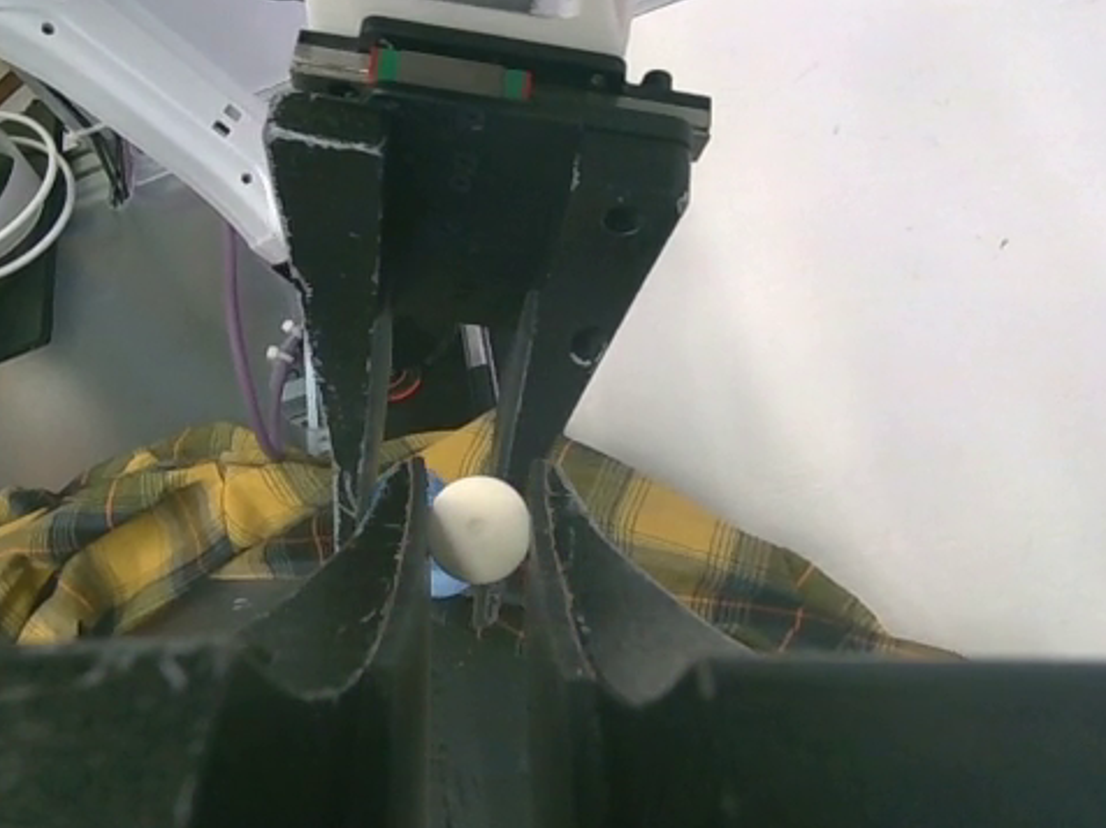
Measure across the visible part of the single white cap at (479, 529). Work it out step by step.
True size ≈ 1.5 cm
Edge pixels: (479, 476), (479, 583)
Apparent size = 583 − 476 = 107 px
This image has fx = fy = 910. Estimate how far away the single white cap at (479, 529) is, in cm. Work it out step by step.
Distance from the camera = focal length × true size / apparent size = 910 × 1.5 / 107 = 12.8 cm
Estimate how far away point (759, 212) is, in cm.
57.2
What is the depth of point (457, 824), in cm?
45.0
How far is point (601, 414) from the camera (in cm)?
53.9
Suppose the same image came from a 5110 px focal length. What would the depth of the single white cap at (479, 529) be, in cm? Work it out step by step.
Distance from the camera = focal length × true size / apparent size = 5110 × 1.5 / 107 = 71.6 cm
